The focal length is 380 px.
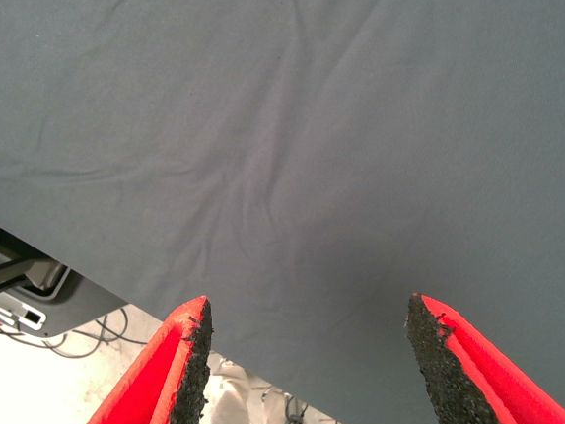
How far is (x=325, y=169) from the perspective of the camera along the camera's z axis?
1.028ft

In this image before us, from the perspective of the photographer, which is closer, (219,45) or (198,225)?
(219,45)

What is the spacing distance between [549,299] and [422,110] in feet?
0.707

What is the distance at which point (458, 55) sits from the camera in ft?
0.953

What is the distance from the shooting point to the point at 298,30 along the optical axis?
0.930 ft

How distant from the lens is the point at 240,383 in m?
1.252

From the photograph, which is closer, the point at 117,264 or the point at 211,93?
the point at 211,93

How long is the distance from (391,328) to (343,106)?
206 millimetres

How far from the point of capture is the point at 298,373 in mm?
366

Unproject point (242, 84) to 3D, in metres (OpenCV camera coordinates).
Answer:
(-0.031, -0.098, 0.293)

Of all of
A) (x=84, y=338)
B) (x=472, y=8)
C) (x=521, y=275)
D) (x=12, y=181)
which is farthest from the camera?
(x=84, y=338)

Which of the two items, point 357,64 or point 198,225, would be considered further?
point 198,225

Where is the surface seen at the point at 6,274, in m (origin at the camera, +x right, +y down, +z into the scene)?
(-0.524, 0.119, 0.704)

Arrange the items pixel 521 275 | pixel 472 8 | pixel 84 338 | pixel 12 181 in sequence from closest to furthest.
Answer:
pixel 472 8
pixel 12 181
pixel 521 275
pixel 84 338

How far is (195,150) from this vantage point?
0.306m

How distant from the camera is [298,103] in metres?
0.298

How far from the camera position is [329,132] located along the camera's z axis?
0.305 m

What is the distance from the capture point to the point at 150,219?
0.322 metres

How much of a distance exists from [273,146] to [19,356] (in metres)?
1.566

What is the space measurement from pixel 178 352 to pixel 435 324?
0.053 m

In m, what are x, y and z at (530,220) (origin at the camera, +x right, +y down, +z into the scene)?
(0.215, 0.007, 0.328)

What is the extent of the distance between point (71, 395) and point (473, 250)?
162.1 centimetres

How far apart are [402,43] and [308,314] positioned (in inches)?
9.40
